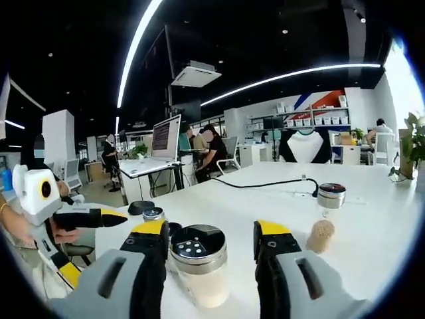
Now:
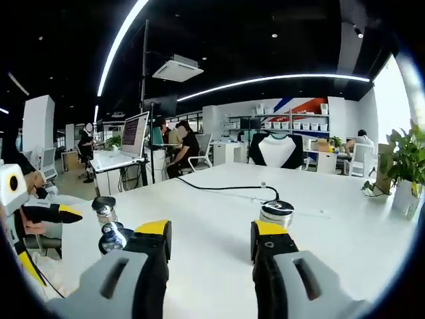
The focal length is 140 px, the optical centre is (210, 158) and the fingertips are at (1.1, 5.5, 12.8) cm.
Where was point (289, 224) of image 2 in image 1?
[341, 207]
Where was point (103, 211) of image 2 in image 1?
[151, 213]
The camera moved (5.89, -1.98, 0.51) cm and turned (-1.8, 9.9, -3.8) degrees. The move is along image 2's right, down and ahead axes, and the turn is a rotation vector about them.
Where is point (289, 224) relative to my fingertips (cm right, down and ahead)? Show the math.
In image 1: (341, 207)
Lens distortion: too large to triangulate
Depth by eye ~ 16.6 cm
Right of the camera ~ 11.6 cm
Down from the camera ~ 9.7 cm
From the fingertips = (right, down, depth) - fingertips = (11.6, 9.7, 16.6) - (1.1, 5.5, 12.8) = (10.5, 4.2, 3.8) cm
Is that point where the fingertips would close? no
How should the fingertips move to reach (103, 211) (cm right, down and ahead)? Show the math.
In image 1: (151, 213)
Lens distortion: too large to triangulate
Depth by eye ~ 20.6 cm
Right of the camera ~ -21.7 cm
Down from the camera ~ 10.6 cm
From the fingertips = (right, down, depth) - fingertips = (-21.7, 10.6, 20.6) - (1.1, 5.5, 12.8) = (-22.8, 5.1, 7.8) cm
Is that point where the fingertips would close? no
